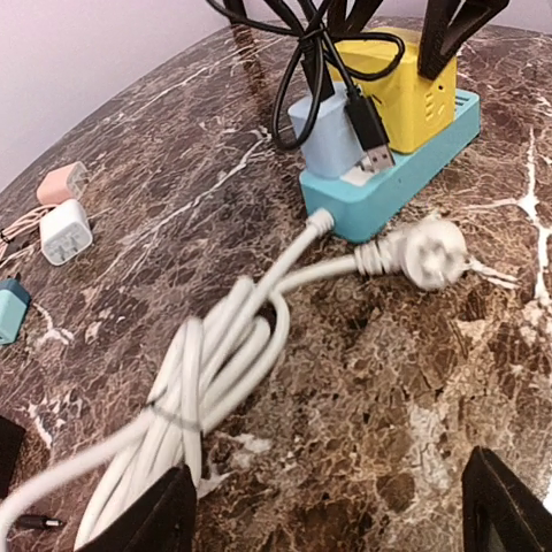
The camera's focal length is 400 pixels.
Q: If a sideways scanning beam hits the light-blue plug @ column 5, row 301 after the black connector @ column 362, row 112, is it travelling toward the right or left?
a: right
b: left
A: b: left
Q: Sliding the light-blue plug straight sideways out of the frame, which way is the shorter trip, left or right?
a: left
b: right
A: a: left
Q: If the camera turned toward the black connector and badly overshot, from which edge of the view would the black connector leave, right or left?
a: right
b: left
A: b: left
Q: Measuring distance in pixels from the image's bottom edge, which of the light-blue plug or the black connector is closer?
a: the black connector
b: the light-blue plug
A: b: the light-blue plug
